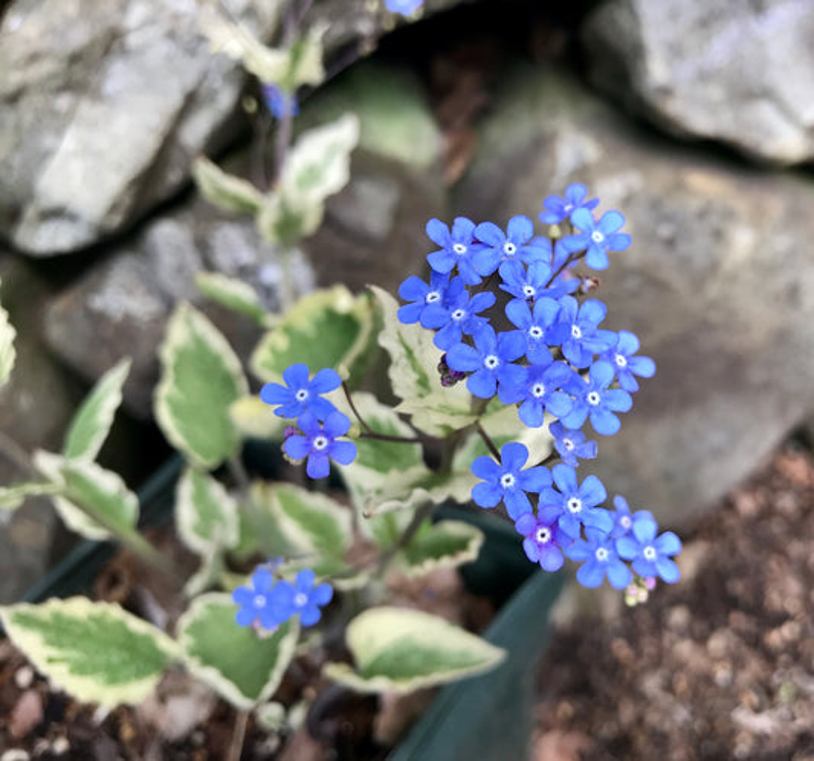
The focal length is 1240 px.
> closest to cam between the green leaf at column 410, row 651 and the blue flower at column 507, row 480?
The blue flower
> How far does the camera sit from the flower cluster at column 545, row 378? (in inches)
4 inches
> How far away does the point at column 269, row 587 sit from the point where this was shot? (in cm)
14 centimetres
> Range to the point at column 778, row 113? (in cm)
22 centimetres
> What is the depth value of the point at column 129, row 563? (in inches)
7 inches
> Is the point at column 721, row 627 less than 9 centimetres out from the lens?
No
